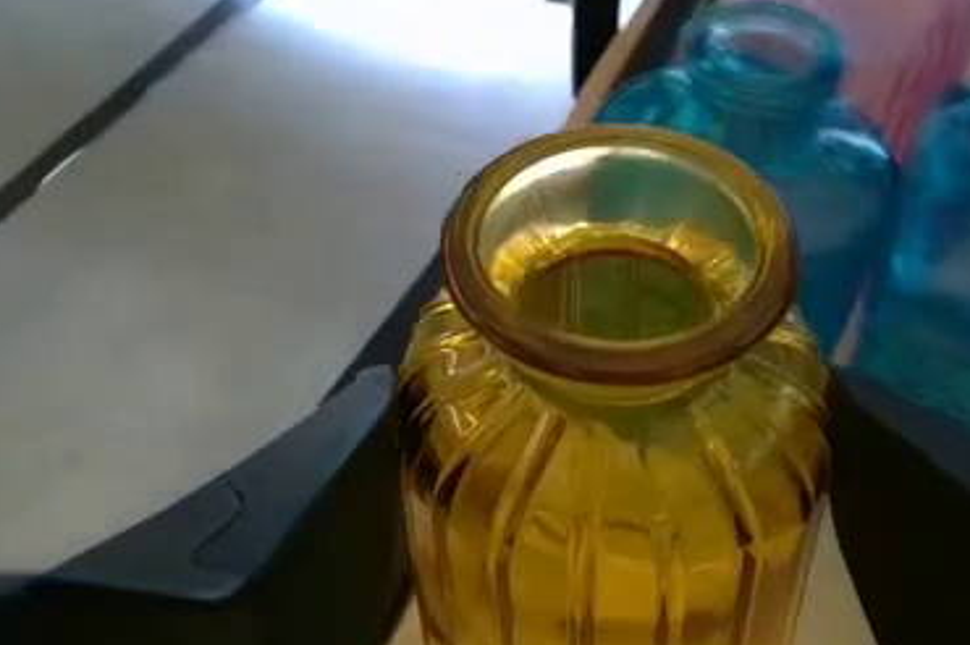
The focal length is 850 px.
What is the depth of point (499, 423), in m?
0.087
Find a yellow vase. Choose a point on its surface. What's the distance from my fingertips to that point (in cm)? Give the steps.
Where the fingertips would meet: pixel (610, 407), depth ≈ 11.0 cm
Yellow vase: pixel (614, 381), depth ≈ 7.8 cm
Forward = object depth - fingertip depth = 7.8 - 11.0 = -3.2 cm
Right of the fingertips ≈ -0.3 cm
Down from the fingertips ≈ -0.8 cm
Total distance = sqrt(forward^2 + right^2 + down^2) = sqrt((-3.2)^2 + (-0.3)^2 + (-0.8)^2) = 3.3 cm
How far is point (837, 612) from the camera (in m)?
0.193
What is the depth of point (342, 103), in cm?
172.8
